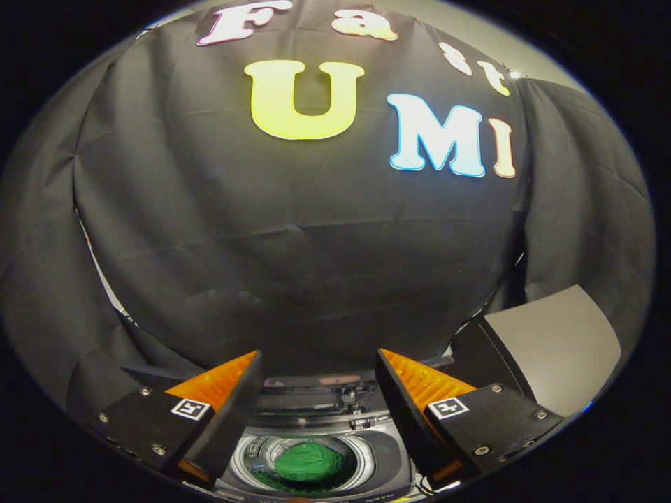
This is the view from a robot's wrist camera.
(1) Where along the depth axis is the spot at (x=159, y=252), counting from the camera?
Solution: 0.461 m
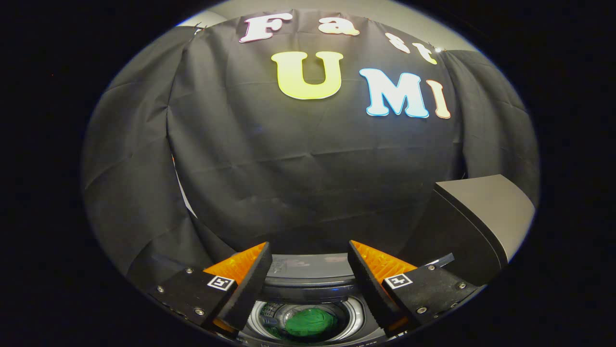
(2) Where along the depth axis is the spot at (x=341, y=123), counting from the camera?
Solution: 0.648 m
